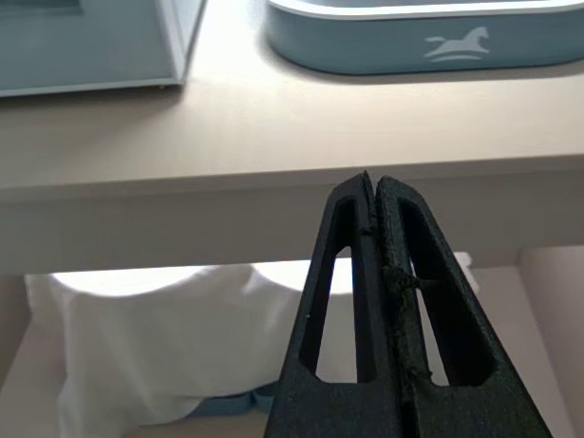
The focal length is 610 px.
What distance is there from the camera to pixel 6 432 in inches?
34.65

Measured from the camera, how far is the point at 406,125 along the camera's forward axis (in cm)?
48.7

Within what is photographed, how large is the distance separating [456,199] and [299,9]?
0.688ft

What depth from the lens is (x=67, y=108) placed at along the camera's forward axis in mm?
543

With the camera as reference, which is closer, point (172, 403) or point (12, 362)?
point (172, 403)

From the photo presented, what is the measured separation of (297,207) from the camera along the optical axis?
18.77 inches

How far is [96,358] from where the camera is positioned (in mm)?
778

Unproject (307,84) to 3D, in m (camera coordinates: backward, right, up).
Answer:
(-0.544, 0.014, 0.117)

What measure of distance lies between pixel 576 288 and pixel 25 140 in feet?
2.108

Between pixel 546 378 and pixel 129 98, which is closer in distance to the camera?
pixel 129 98

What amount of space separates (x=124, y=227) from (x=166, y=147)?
0.233 ft

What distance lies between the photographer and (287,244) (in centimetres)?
50.2

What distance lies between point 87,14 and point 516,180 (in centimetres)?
35.6

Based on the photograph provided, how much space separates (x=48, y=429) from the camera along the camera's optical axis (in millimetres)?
878

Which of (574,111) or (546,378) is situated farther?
(546,378)

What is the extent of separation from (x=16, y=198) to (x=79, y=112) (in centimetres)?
10.1

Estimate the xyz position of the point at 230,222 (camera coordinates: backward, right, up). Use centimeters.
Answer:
(-49.0, -4.7, -0.3)

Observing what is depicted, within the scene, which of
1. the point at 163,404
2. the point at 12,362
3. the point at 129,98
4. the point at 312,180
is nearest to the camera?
the point at 312,180

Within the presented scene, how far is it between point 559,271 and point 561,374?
0.145 m

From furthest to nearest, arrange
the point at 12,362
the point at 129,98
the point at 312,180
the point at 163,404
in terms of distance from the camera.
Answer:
the point at 12,362
the point at 163,404
the point at 129,98
the point at 312,180

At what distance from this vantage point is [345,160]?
0.459m

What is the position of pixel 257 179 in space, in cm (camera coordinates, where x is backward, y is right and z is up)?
(-46.1, -2.5, 2.9)

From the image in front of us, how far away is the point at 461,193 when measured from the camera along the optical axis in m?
0.467
